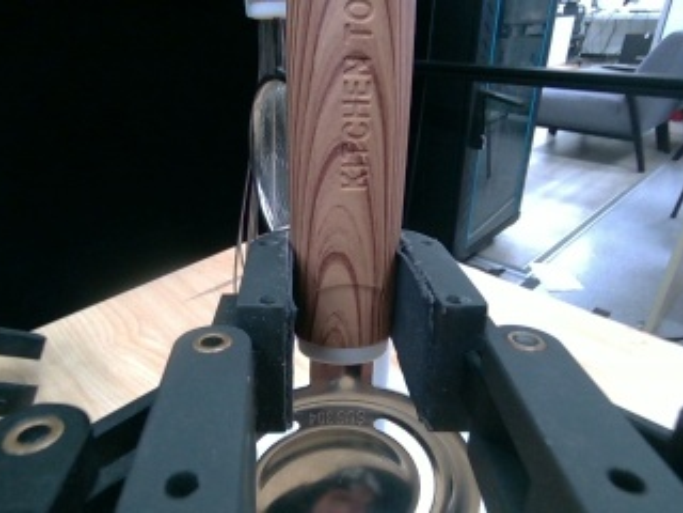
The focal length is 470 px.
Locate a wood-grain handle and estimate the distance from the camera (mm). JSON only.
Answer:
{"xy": [351, 161], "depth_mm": 86}

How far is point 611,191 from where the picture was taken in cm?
258.9

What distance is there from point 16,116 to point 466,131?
3.978 ft

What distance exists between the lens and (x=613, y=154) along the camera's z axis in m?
3.139

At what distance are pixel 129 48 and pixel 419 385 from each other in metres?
1.204

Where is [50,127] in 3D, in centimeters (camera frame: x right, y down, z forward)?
(-65.4, -29.0, 99.8)

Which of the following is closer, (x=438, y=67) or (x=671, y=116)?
(x=438, y=67)

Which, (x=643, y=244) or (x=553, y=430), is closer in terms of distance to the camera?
(x=553, y=430)

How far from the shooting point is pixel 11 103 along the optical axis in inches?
36.75

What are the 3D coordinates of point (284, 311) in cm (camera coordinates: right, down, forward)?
(-0.9, 0.9, 7.4)

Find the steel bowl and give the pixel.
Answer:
(359,473)

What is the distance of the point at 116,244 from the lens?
3.908ft

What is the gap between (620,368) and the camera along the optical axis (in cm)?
42.7

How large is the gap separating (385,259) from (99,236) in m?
1.235

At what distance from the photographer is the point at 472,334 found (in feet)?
0.252

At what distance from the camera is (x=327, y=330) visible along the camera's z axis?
0.092m

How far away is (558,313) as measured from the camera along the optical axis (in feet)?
1.640

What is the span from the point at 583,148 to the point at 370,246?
368.3cm

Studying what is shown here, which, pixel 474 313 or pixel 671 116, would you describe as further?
pixel 671 116
